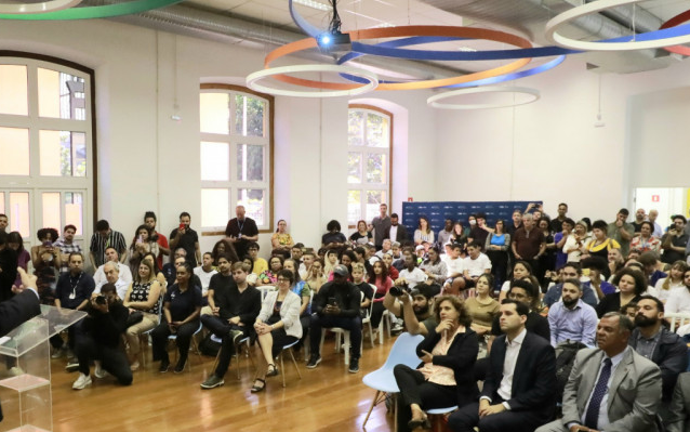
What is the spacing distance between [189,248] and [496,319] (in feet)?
17.7

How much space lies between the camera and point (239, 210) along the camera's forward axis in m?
10.9

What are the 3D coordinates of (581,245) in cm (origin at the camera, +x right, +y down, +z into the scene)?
(324, 44, 935)

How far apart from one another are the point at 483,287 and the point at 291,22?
22.7 ft

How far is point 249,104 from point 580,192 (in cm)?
678

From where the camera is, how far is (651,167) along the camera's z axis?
12.9 meters

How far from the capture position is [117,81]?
9.35 metres

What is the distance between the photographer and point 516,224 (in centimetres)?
1110

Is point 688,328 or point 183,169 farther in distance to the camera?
point 183,169

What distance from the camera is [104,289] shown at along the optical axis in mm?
5911

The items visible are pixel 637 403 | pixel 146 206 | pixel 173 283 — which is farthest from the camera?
pixel 146 206

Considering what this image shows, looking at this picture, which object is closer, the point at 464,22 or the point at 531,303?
the point at 531,303

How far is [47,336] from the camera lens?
7.72ft

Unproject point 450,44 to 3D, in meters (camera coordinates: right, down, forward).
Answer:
(1.91, -3.24, 12.46)

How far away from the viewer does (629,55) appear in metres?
11.0

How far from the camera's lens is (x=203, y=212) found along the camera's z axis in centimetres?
1156

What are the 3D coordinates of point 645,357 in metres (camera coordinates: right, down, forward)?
(1.68, 0.82, 3.82)

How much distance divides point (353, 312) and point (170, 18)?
5256 millimetres

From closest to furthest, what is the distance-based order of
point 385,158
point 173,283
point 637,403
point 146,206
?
1. point 637,403
2. point 173,283
3. point 146,206
4. point 385,158

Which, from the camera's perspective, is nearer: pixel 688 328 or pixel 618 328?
pixel 618 328

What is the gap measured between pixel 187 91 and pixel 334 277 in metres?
5.16

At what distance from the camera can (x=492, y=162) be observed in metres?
14.6

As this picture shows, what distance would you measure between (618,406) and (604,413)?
109 mm
